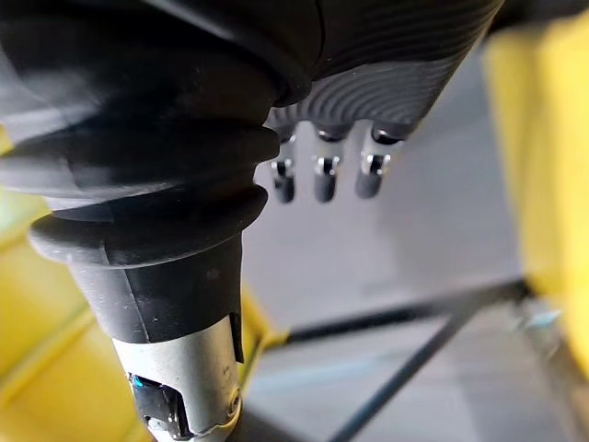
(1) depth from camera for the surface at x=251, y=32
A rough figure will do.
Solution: Roughly 2 in from the viewpoint.
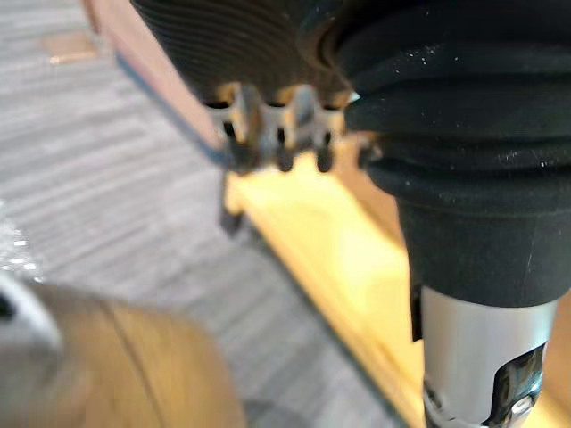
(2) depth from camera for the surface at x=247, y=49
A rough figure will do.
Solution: Roughly 3 in from the viewpoint.
